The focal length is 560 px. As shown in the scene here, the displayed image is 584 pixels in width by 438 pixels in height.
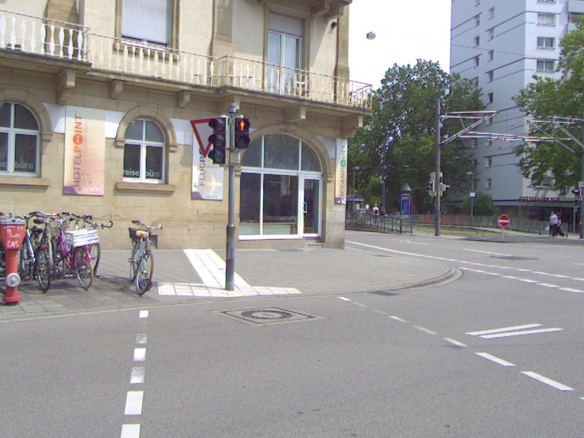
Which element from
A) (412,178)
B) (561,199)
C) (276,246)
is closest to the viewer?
(276,246)

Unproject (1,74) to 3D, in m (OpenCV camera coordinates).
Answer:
(-7.04, -3.39, 12.55)

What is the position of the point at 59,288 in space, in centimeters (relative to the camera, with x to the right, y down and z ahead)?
(-385, 112, 880)

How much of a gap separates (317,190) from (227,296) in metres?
10.9

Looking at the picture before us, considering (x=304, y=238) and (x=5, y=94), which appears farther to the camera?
(x=304, y=238)

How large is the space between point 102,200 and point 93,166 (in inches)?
37.1

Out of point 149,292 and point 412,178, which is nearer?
point 149,292

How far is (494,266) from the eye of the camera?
16.0 meters

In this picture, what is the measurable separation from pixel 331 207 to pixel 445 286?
8.32m

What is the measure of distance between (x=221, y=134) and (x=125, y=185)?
5.98 meters

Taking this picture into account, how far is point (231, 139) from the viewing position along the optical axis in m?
9.64

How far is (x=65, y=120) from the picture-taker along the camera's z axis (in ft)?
44.7

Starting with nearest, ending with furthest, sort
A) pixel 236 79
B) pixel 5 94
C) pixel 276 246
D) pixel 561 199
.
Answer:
pixel 5 94
pixel 236 79
pixel 276 246
pixel 561 199

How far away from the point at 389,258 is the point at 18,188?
10.2 metres

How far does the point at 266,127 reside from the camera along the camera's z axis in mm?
17946

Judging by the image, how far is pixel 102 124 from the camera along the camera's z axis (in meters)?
14.4

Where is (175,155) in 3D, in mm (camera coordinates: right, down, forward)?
(-3399, -1761, 15796)

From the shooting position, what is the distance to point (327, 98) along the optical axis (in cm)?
1840

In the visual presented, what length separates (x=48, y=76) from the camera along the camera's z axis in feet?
43.6

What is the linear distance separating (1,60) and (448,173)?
71.9 m

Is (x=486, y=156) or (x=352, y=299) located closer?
(x=352, y=299)

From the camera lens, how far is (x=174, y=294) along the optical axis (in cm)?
903

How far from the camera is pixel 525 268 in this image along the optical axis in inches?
613
